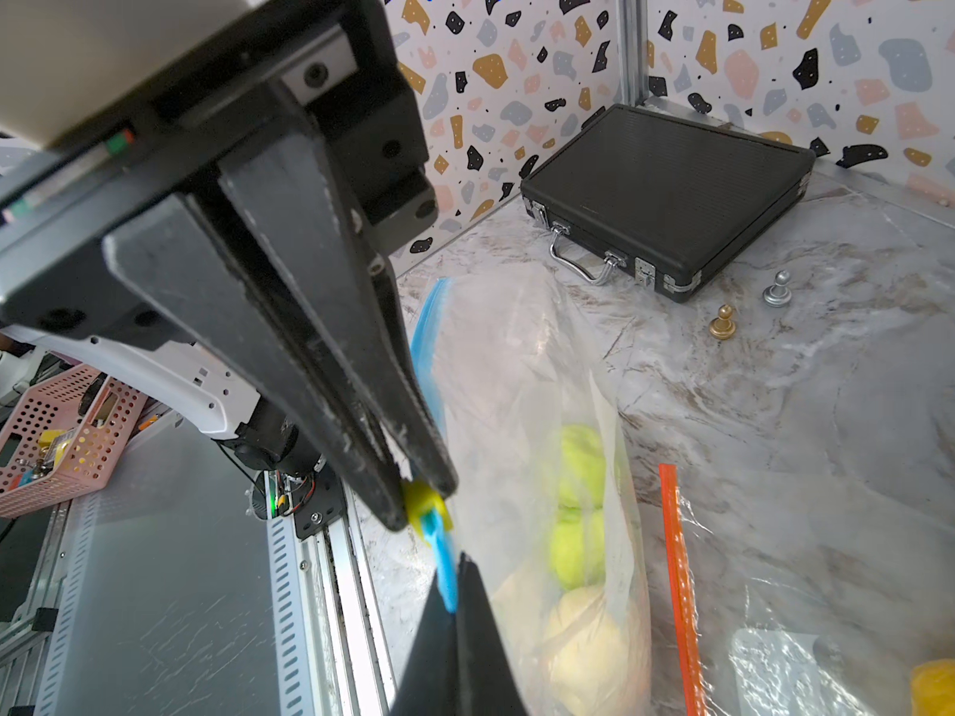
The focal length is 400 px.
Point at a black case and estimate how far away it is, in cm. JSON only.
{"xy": [662, 190], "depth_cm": 49.6}
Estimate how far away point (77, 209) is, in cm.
7.5
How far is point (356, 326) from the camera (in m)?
0.078
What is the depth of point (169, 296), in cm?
7.4
